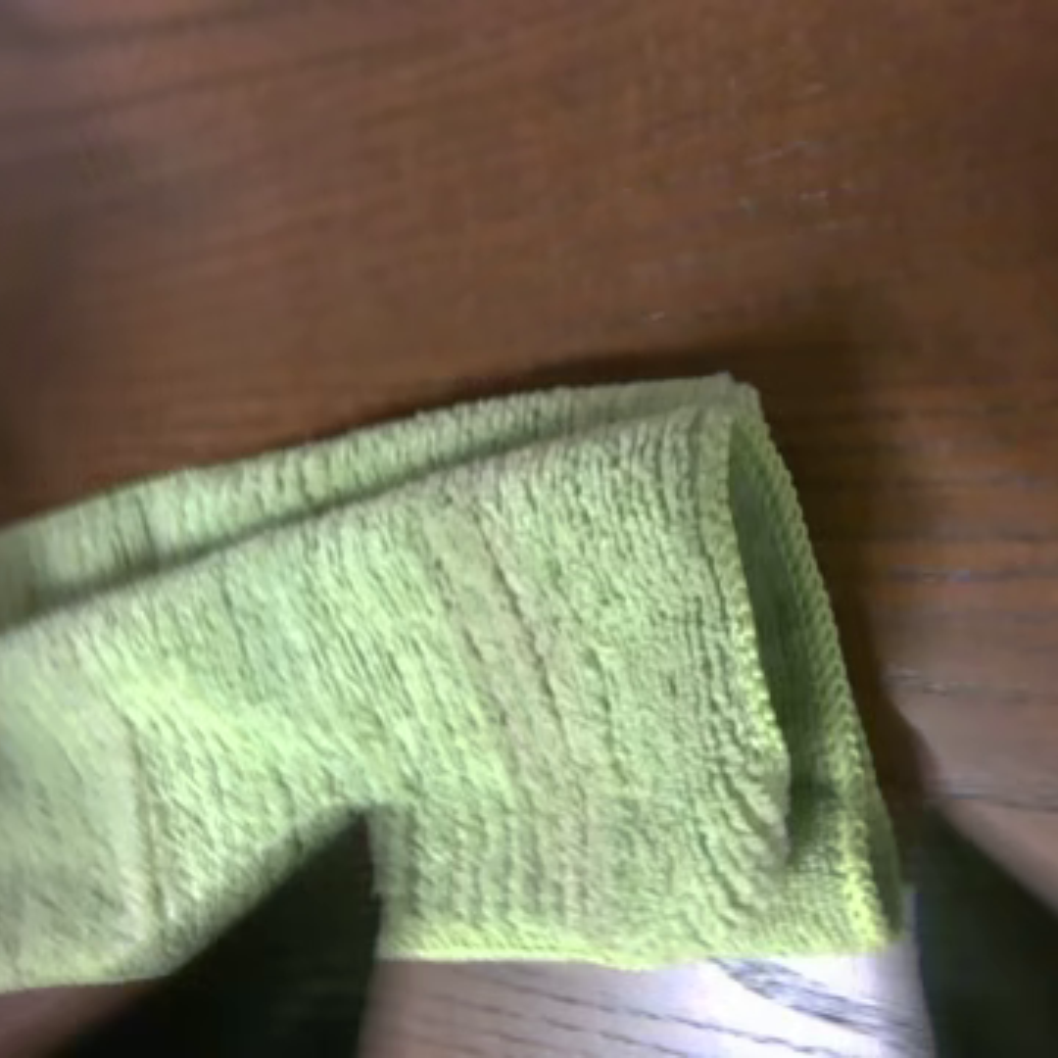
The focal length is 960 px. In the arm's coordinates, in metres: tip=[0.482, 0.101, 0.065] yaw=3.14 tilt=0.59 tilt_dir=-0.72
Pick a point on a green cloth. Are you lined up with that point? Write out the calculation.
Green cloth: pixel (454, 621)
Spot straight below the gripper: (812, 728)
Gap right in the image ≈ -0.065 m
Gap up in the image ≈ 0.013 m
Image right, in the arm's axes = (cos(yaw), sin(yaw)) = (cos(3.14), sin(3.14)) = (-1.000, 0.002)
Image up, in the arm's axes = (-sin(yaw), cos(yaw)) = (-0.002, -1.000)
Move = gap right · image right + gap up · image up = -0.065 · (-1.000, 0.002) + 0.013 · (-0.002, -1.000) = (0.065, -0.013) m
Goal = tip + move = (0.482, 0.101) + (0.065, -0.013) = (0.547, 0.088) m
Distance to move = √(0.065² + (-0.013)²) = 0.066 m
Lined up (within 0.02 m)? 0.066 ≥ 0.02, so no
